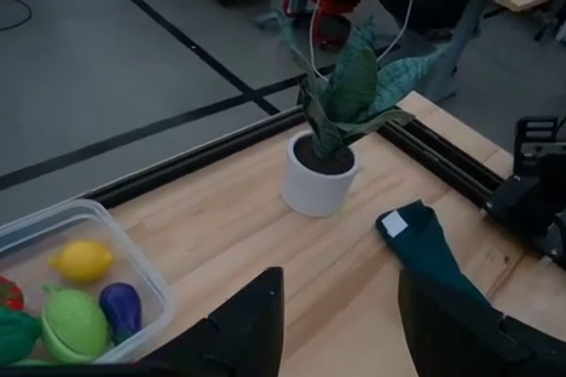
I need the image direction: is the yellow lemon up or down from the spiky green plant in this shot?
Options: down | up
down
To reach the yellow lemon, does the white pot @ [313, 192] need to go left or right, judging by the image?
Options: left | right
left
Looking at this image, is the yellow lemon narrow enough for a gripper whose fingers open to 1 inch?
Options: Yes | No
No
